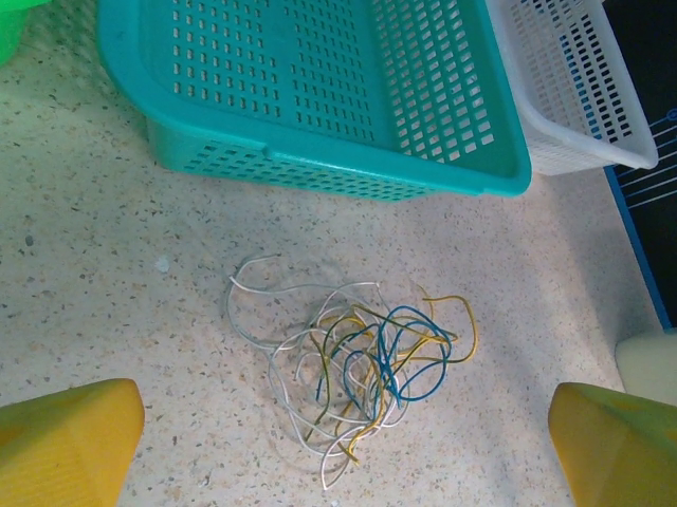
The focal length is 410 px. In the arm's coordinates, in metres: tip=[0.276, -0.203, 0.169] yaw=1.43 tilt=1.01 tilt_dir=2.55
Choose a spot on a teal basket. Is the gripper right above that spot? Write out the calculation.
Teal basket: pixel (374, 99)
Where the gripper would land: (175, 412)
Gap right in the image ~ 0.128 m
Gap up in the image ~ 0.265 m
Image right, in the arm's axes = (cos(yaw), sin(yaw)) = (cos(1.43), sin(1.43)) = (0.140, 0.990)
Image up, in the arm's axes = (-sin(yaw), cos(yaw)) = (-0.990, 0.140)
Move = gap right * image right + gap up * image up = 0.128 * (0.140, 0.990) + 0.265 * (-0.990, 0.140) = (-0.244, 0.164) m
Target = tip + move = (0.276, -0.203) + (-0.244, 0.164) = (0.032, -0.039) m
Length of the move = sqrt((-0.244)**2 + 0.164**2) = 0.294 m
Lined up (within 0.02 m)? 0.294 >= 0.02, so no
